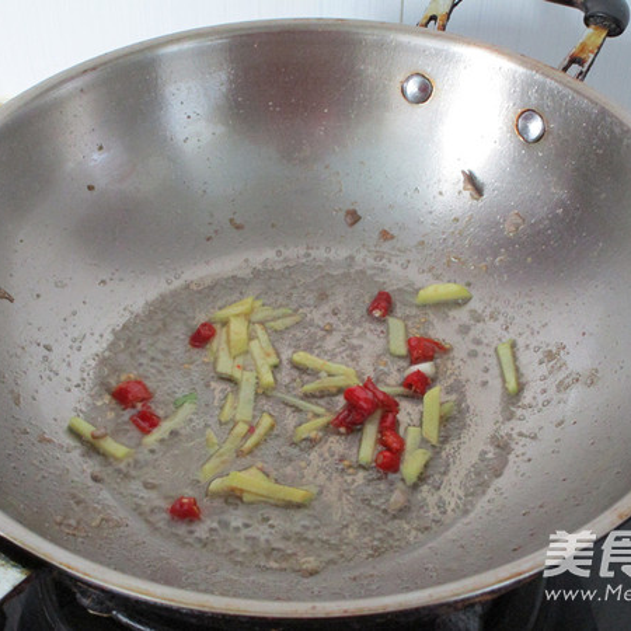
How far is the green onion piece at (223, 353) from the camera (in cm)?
39.9
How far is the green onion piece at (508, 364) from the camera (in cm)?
39.6
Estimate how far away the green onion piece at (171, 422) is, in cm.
37.6
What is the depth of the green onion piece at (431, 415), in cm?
37.4
